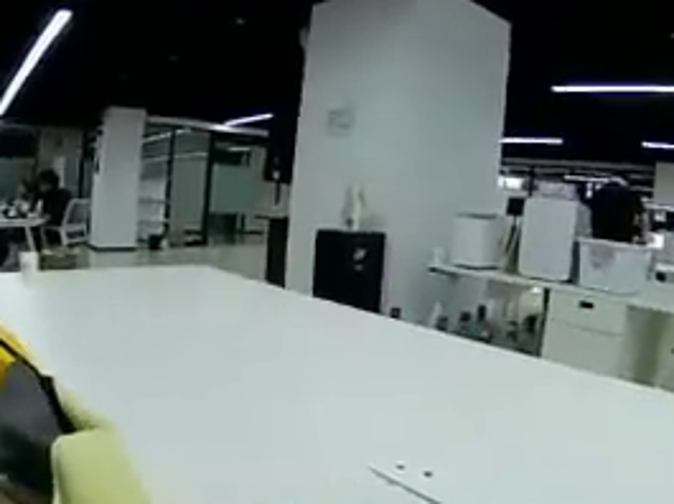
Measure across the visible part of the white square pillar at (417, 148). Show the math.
Physical size: about 137.2 cm
Edge pixels: (298, 138), (498, 155)
Size in the image = sqrt((498 - 298)^2 + (155 - 138)^2) = 201 px
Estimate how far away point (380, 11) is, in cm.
306.4
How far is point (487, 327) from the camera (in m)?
3.10
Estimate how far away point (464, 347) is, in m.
1.10
